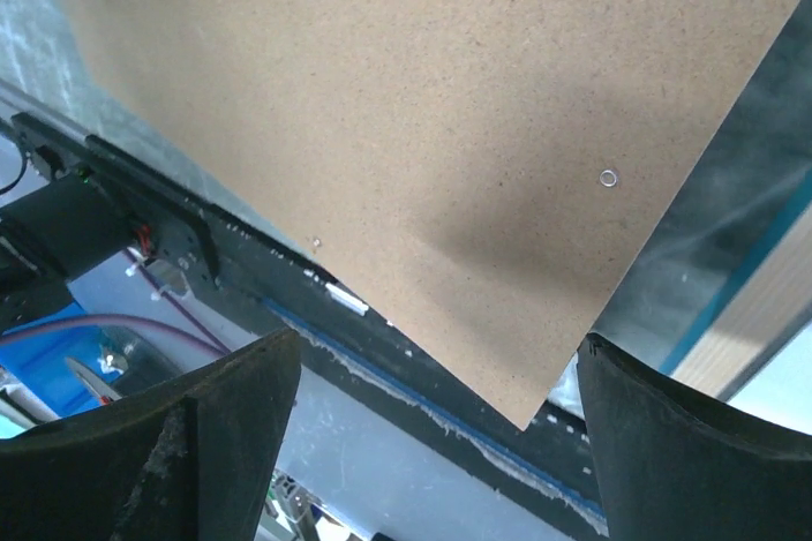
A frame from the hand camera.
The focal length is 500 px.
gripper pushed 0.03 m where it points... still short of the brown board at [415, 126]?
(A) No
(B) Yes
(B) Yes
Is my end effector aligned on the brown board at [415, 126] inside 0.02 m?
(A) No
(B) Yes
(A) No
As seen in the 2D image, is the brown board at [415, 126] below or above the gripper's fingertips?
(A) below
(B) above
(B) above
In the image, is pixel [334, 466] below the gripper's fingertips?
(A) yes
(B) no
(A) yes
